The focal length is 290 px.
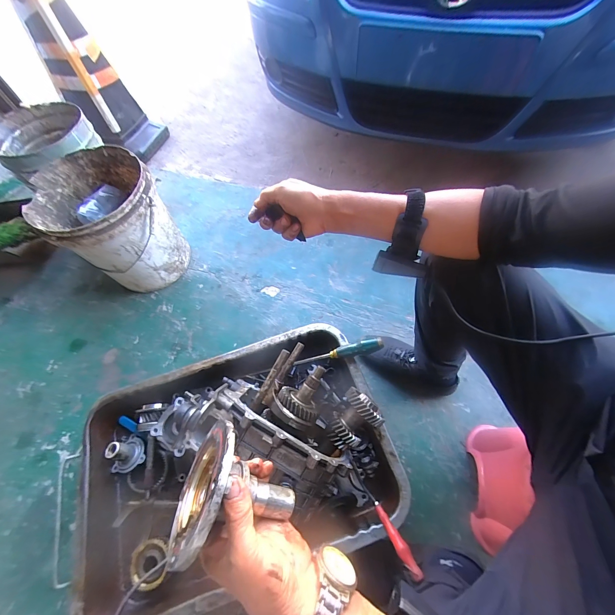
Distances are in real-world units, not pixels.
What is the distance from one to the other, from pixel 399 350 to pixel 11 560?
0.971m

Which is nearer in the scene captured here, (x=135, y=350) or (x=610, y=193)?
(x=135, y=350)

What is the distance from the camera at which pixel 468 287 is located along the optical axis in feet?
1.216

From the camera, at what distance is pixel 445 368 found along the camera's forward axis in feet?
1.949

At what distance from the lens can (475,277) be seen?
0.362 metres

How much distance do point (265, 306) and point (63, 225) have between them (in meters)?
0.572

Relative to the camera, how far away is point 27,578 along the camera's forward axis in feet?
1.962

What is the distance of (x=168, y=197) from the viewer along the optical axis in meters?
1.085

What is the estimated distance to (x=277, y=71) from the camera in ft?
3.628

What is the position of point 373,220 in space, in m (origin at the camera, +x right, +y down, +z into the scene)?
(0.086, -0.112, 0.371)

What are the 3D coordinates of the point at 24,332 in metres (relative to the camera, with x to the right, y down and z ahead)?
(-0.850, 0.074, 0.861)

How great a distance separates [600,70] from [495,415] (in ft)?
3.131

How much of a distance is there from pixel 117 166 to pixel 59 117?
27.5 centimetres

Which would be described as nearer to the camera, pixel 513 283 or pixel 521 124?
pixel 513 283

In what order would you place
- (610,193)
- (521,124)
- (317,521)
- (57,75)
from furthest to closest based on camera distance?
(610,193) > (57,75) > (521,124) > (317,521)

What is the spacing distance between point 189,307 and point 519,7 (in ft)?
3.966

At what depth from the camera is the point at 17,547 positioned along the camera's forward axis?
623 mm

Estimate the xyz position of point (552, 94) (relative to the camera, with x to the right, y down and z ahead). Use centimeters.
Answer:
(68.4, -59.5, 80.2)

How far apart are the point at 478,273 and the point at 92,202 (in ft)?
3.092

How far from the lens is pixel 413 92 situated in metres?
0.872

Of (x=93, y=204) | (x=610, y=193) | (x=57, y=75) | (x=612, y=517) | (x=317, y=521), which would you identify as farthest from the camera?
(x=610, y=193)

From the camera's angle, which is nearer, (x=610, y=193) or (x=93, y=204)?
(x=93, y=204)

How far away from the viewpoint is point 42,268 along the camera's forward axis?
94.5 cm
